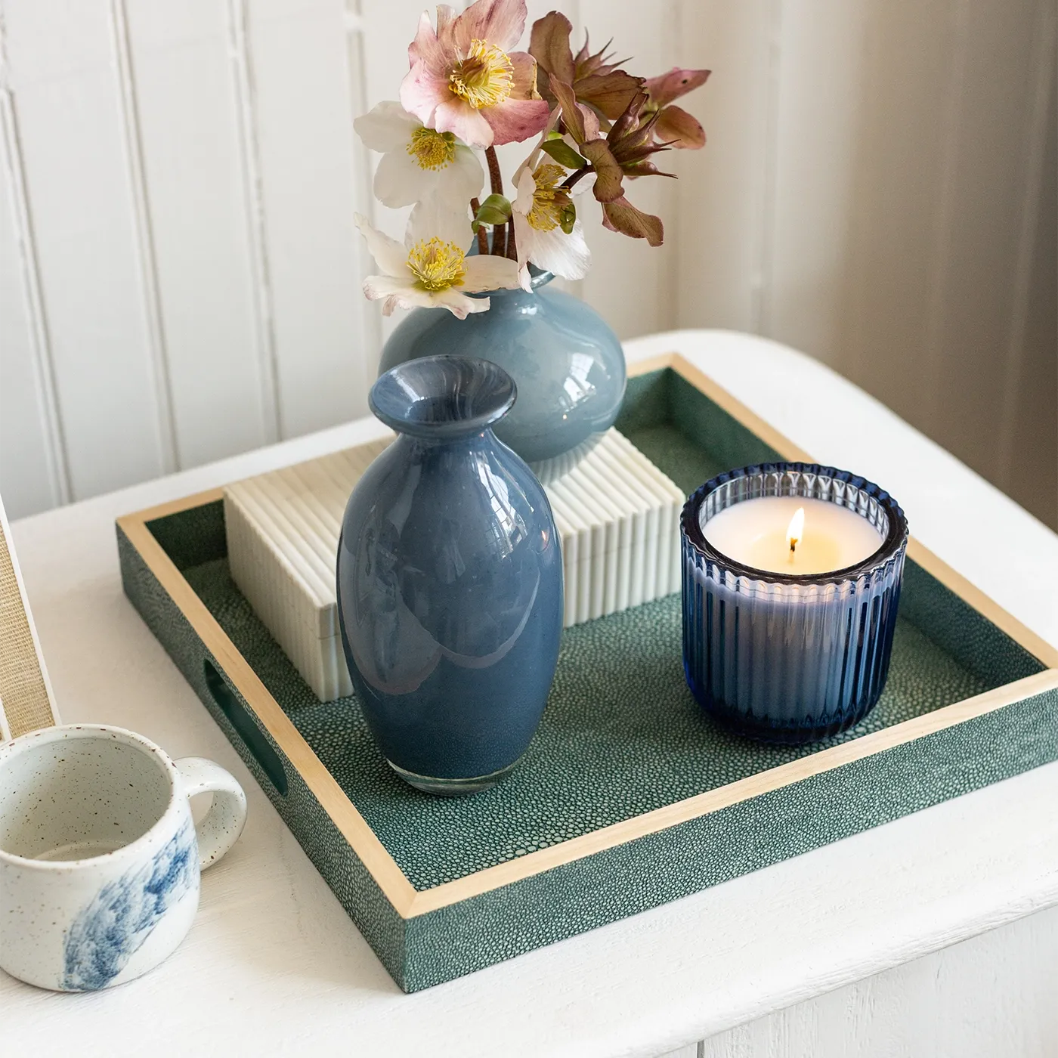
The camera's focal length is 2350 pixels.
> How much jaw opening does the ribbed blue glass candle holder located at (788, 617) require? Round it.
About 8 cm across.
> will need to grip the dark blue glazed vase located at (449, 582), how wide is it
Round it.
8 cm wide.
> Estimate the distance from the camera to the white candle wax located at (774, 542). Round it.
92 cm or so.
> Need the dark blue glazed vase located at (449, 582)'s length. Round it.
around 15 cm
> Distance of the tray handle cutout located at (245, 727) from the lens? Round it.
93 cm or so.
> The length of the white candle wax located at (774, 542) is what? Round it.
Maybe 7 cm.
